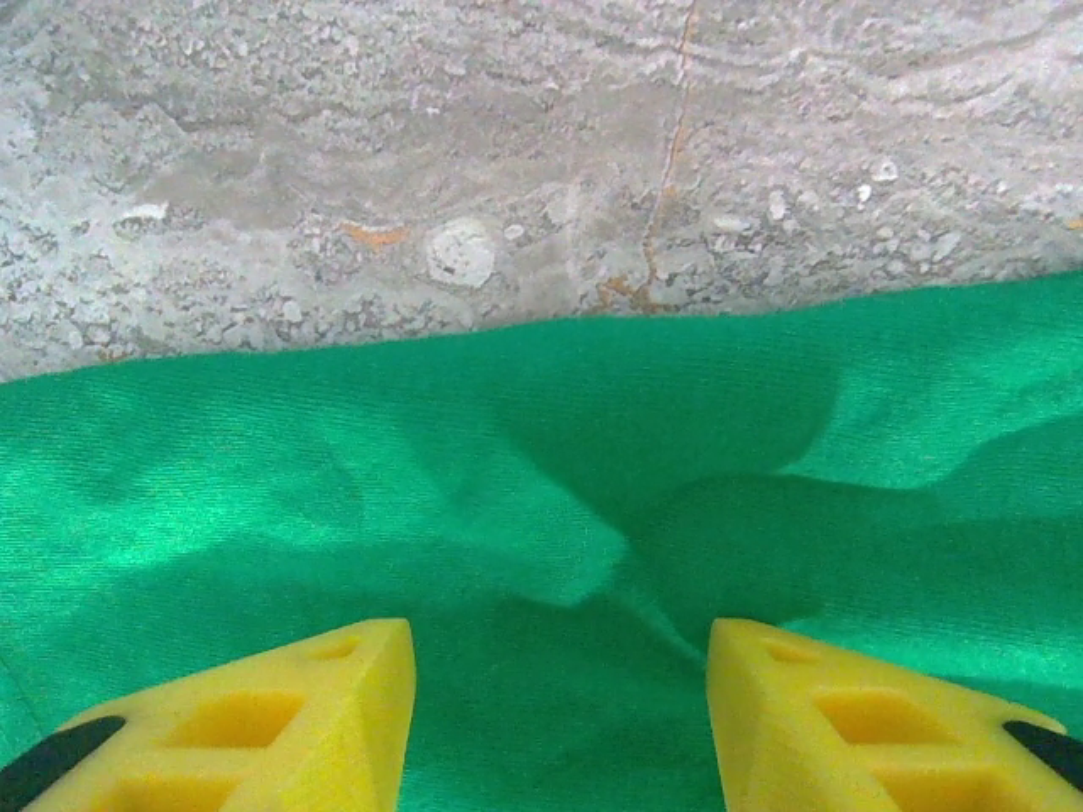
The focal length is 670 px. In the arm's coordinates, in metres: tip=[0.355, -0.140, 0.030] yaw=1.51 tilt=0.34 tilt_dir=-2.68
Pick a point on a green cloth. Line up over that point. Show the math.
Green cloth: at (852, 474)
Spot straight below the gripper: (564, 641)
Gap right in the image ≈ 0.037 m
Gap up in the image ≈ 0.027 m
Image right, in the arm's axes = (cos(yaw), sin(yaw)) = (cos(1.51), sin(1.51)) = (0.061, 0.998)
Image up, in the arm's axes = (-sin(yaw), cos(yaw)) = (-0.998, 0.061)
Move = gap right · image right + gap up · image up = 0.037 · (0.061, 0.998) + 0.027 · (-0.998, 0.061) = (-0.025, 0.039) m
New position = tip + move = (0.355, -0.140) + (-0.025, 0.039) = (0.330, -0.101) m
Length of the move = √((-0.025)² + 0.039²) = 0.046 m
Already lined up (within 0.02 m)? 0.046 ≥ 0.02, so no
